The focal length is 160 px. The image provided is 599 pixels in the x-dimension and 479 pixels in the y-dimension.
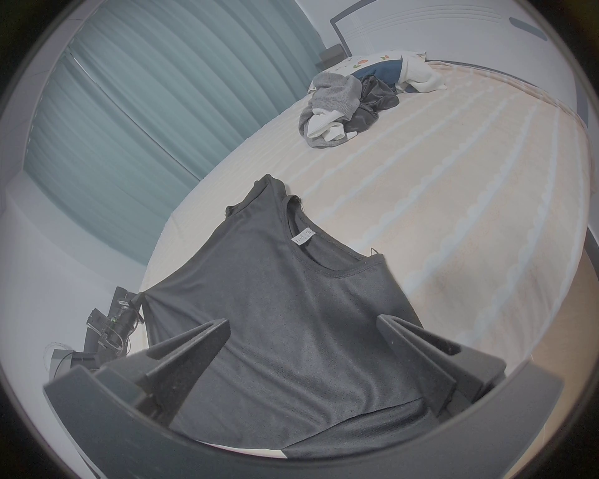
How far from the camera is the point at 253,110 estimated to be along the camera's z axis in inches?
43.38

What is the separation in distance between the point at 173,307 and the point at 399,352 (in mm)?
486

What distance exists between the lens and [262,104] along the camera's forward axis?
108.9 cm

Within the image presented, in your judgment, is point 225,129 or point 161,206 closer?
point 225,129

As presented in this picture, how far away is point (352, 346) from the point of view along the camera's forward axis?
13.0cm

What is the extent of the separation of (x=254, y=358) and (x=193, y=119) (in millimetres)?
1608

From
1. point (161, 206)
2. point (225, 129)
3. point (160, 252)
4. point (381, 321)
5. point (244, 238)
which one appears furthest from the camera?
point (161, 206)

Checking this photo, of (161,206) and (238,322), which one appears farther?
(161,206)

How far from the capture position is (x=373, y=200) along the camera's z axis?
21.5 cm

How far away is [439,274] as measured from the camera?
0.128 m

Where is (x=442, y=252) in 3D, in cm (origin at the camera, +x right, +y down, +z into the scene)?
(15.0, 1.4, 13.5)

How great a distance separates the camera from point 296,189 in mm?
325

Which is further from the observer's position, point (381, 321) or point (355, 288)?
point (355, 288)

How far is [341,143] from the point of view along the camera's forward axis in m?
0.335

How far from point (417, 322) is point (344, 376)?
82mm

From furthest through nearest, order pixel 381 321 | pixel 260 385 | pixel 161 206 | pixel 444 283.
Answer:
pixel 161 206 > pixel 260 385 > pixel 444 283 > pixel 381 321

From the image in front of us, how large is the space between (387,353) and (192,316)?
356 mm

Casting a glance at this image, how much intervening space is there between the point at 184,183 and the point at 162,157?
1.065ft

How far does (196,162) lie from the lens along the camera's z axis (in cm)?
122.3

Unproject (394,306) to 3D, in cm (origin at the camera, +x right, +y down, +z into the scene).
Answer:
(9.0, 6.3, 13.2)

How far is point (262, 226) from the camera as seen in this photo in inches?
12.19

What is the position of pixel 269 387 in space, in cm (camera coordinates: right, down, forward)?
(-3.4, 17.0, 14.4)

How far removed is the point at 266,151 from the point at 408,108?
0.502 meters
